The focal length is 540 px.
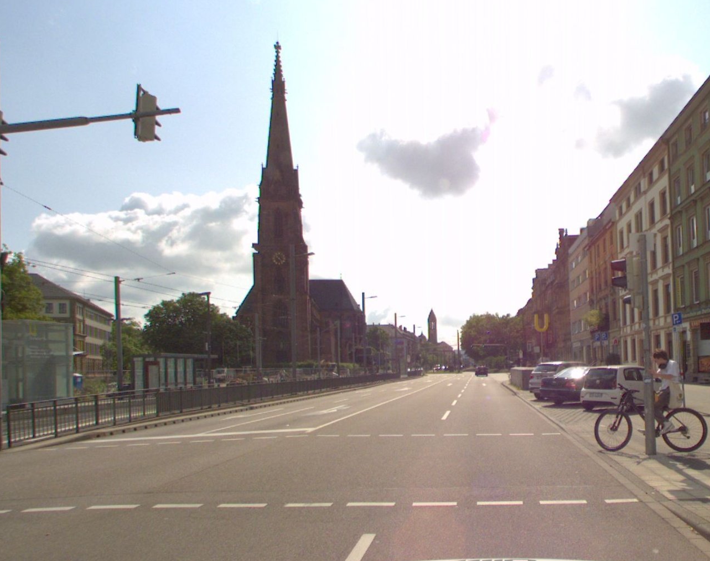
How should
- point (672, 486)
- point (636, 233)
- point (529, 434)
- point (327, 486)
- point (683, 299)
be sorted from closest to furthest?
point (672, 486) → point (327, 486) → point (636, 233) → point (529, 434) → point (683, 299)

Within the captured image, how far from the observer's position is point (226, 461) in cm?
908

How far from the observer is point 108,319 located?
118 ft

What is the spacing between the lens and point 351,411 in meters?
18.9

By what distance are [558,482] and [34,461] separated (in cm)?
991

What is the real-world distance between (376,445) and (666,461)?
5.19m

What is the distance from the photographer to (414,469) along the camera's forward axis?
7.39 metres

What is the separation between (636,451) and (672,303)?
31201 millimetres

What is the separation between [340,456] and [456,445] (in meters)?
2.24

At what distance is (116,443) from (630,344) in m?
42.5

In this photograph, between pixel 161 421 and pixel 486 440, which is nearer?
pixel 486 440

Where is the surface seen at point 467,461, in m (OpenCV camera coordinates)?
(1.73, 2.73, 7.86)

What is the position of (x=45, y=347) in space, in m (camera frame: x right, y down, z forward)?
(-14.76, 3.58, 31.16)

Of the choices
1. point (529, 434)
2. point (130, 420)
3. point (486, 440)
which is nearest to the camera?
point (486, 440)

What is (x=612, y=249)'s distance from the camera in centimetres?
4934

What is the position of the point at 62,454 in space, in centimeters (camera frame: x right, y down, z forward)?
(-568, 356, 1224)

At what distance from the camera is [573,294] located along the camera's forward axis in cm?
7024

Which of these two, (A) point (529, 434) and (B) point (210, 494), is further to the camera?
(A) point (529, 434)

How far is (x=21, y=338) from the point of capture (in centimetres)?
2979

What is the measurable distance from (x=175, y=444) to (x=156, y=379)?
28.1 m

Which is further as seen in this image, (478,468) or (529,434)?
(529,434)

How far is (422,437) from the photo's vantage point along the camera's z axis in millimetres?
10993

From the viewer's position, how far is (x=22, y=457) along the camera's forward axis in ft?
40.3
